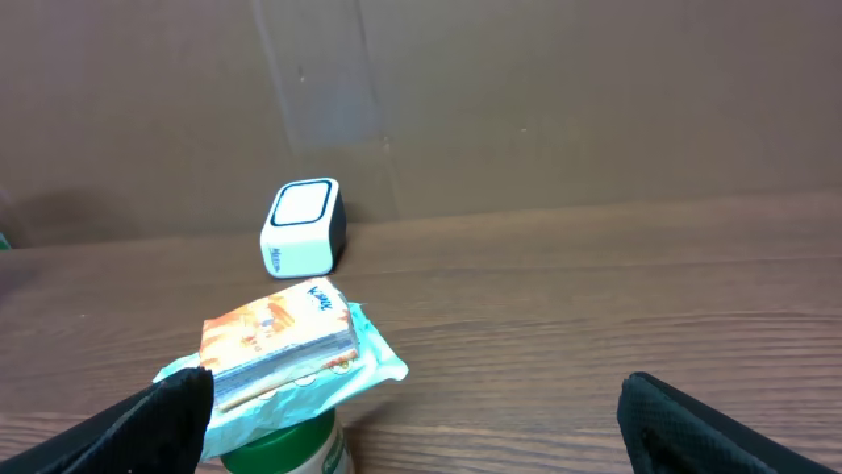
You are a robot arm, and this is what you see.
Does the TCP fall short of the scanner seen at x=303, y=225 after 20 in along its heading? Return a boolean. false
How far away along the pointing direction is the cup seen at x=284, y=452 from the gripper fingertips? 7.7 cm more.
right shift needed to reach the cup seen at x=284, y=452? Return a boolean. false
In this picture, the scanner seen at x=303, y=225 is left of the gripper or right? Should be left.
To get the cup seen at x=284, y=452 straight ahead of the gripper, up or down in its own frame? In the gripper's own frame, the vertical direction toward the cup seen at x=284, y=452 is down.
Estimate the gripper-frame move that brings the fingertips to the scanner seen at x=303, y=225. It's 14.1 cm left, 13.3 cm down and 40.3 cm forward in the gripper's frame.
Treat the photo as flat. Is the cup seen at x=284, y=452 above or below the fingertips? In the photo, the cup seen at x=284, y=452 is below the fingertips.
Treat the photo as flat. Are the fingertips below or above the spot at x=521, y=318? The fingertips appear below the spot at x=521, y=318 in the photo.
